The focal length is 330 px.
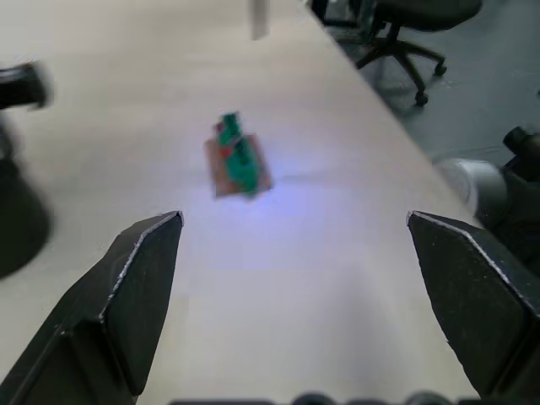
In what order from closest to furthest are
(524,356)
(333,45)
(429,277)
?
1. (524,356)
2. (429,277)
3. (333,45)

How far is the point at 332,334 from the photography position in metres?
0.12

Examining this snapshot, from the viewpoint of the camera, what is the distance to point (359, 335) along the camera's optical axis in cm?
11.8

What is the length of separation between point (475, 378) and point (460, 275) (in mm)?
22

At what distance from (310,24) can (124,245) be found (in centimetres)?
29.3

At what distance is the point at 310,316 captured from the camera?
12.3 centimetres

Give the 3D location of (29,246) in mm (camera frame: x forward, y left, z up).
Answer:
(135, 99, -19)

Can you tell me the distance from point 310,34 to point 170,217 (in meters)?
0.25

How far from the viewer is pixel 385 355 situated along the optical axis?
0.368ft

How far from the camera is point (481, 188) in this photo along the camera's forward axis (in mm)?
292

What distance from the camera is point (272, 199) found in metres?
0.16

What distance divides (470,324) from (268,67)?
222 millimetres

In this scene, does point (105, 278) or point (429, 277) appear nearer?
point (105, 278)

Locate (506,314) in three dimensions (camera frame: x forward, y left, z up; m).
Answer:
(0.061, -0.045, -0.021)

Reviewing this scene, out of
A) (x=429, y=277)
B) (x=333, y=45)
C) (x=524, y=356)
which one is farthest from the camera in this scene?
(x=333, y=45)

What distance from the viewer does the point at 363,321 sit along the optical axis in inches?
4.76

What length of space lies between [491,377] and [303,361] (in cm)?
6.1

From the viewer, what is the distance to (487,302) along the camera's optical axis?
66 mm

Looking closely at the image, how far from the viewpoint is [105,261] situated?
0.07 metres

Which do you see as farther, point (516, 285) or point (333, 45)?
point (333, 45)

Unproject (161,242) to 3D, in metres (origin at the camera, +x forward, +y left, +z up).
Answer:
(0.082, 0.027, -0.010)

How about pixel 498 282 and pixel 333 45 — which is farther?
pixel 333 45
